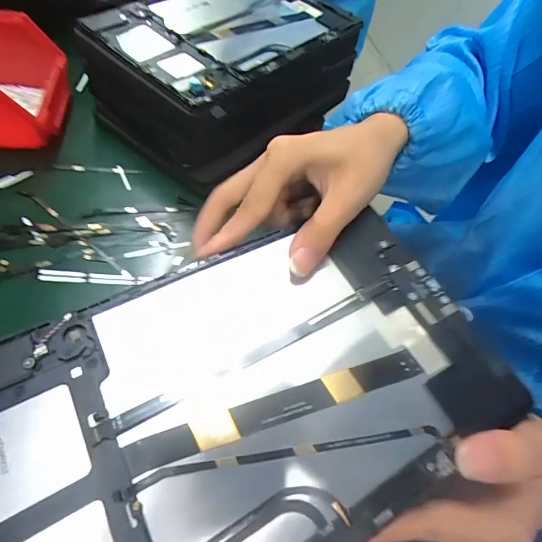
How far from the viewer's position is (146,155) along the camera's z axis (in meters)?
0.35

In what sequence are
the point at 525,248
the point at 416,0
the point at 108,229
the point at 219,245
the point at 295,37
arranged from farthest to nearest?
the point at 416,0 > the point at 295,37 > the point at 108,229 > the point at 525,248 > the point at 219,245

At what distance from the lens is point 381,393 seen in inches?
7.23

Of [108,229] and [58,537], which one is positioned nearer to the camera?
[58,537]

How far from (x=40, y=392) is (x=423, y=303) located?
7.71 inches

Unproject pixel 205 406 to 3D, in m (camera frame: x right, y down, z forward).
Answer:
(-0.030, 0.062, 0.172)

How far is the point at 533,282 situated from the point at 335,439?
20.2 centimetres

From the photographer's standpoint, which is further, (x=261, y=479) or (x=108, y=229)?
(x=108, y=229)

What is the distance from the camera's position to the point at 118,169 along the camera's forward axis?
345 millimetres

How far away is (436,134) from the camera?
0.25 m

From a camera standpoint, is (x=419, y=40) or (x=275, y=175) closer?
(x=275, y=175)

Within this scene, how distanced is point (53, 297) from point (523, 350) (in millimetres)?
371

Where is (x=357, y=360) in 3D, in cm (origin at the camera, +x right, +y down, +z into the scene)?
(4.4, 4.5, 19.0)

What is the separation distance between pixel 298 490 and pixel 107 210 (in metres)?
0.27

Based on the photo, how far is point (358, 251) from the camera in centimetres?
22.6

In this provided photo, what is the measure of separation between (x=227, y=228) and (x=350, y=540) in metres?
0.16

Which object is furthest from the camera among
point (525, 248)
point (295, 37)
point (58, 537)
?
point (295, 37)

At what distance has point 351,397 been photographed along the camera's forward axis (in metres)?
0.18

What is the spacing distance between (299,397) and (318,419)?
1.3 cm

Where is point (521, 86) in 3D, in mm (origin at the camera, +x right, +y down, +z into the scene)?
(196, -145, 291)

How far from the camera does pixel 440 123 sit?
25.0 centimetres

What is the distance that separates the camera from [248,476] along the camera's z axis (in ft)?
0.52

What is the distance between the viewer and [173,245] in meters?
0.31
